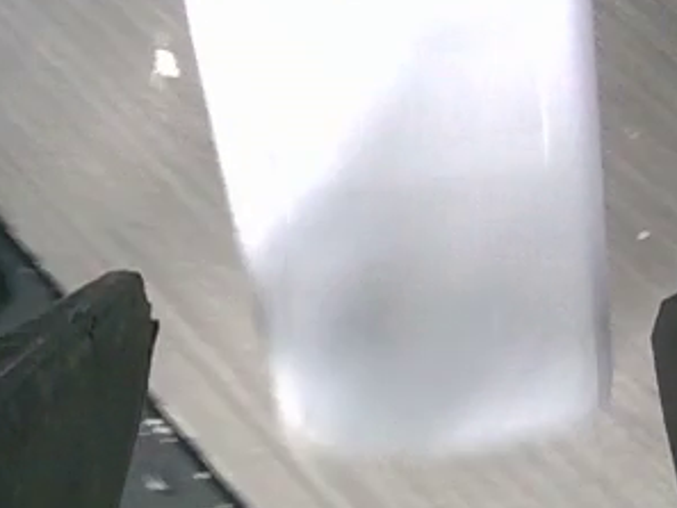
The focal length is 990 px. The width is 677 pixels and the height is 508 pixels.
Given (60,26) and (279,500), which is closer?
(279,500)

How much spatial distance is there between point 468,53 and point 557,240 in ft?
0.102

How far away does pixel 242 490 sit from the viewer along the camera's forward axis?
378mm

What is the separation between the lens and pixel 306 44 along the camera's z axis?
0.426ft

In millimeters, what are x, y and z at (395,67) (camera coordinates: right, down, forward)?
(8, -25, 130)

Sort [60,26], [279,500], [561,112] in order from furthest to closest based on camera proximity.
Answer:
1. [60,26]
2. [279,500]
3. [561,112]

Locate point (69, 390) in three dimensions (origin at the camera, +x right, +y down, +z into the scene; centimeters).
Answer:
(-3.1, 1.6, 11.9)

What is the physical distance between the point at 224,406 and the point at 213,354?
2.0 cm

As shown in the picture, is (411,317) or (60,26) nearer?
(411,317)

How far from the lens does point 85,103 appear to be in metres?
0.411

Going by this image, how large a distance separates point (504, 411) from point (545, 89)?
53 millimetres

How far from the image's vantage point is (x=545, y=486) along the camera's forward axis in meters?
0.328

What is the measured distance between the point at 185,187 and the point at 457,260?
0.853 feet

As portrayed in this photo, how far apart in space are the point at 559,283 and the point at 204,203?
25.7cm

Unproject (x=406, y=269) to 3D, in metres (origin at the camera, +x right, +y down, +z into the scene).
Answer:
(0.010, 0.002, 0.144)

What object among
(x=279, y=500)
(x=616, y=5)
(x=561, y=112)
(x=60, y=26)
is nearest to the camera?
(x=561, y=112)

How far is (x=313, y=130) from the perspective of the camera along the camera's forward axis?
135mm

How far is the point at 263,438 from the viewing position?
37.5 centimetres

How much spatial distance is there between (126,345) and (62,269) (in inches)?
11.33

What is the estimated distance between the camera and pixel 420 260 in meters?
0.144

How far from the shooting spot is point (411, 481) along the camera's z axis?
0.349 m

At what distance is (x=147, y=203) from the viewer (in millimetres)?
398

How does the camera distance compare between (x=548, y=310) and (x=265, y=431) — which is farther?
(x=265, y=431)
